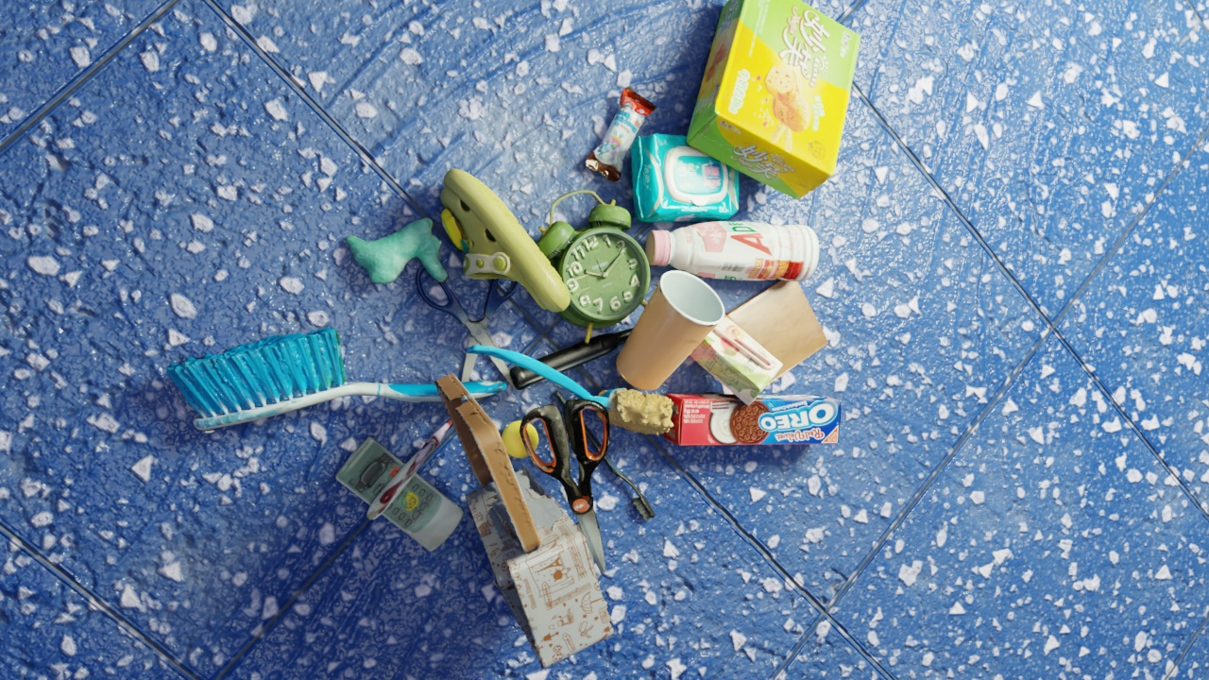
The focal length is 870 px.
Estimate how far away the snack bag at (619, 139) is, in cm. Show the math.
Endpoints: (641, 95), (600, 173)
Actual size ≈ 9.9 cm
Size in pixels = √((641 − 600)² + (173 − 95)²) = 88 px
Depth = focal length × actual size ÷ size in pixels = 870 × 9.9 ÷ 88 = 97.9 cm
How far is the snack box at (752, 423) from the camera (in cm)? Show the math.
Endpoints: (672, 419), (840, 419)
Actual size ≈ 19.7 cm
Size in pixels = 840 − 672 = 168 px
Depth = focal length × actual size ÷ size in pixels = 870 × 19.7 ÷ 168 = 102.0 cm
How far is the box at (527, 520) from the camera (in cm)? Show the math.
Endpoints: (453, 374), (567, 658)
Actual size ≈ 29.9 cm
Size in pixels = √((567 − 453)² + (658 − 374)²) = 306 px
Depth = focal length × actual size ÷ size in pixels = 870 × 29.9 ÷ 306 = 85.0 cm
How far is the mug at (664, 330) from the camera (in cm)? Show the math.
Endpoints: (705, 282), (623, 378)
Actual size ≈ 13.8 cm
Size in pixels = √((705 − 623)² + (378 − 282)²) = 126 px
Depth = focal length × actual size ÷ size in pixels = 870 × 13.8 ÷ 126 = 95.3 cm
